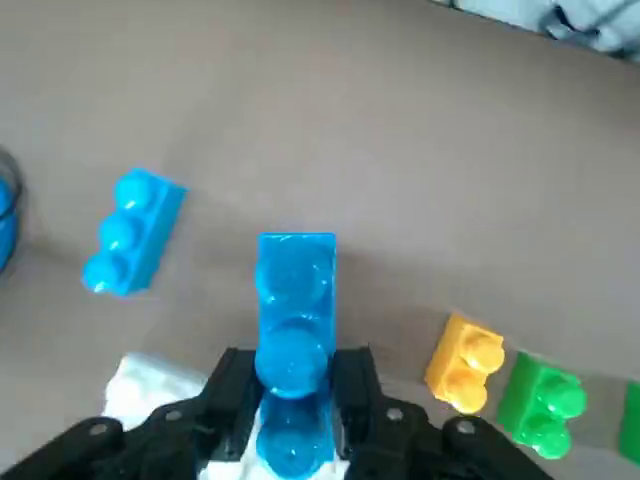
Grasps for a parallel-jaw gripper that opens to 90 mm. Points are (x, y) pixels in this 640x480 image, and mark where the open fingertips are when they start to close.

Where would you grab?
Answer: [[433, 349], [490, 375]]

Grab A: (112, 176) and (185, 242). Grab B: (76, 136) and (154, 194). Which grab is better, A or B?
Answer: A

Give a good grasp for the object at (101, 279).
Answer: [[100, 220], [183, 237]]

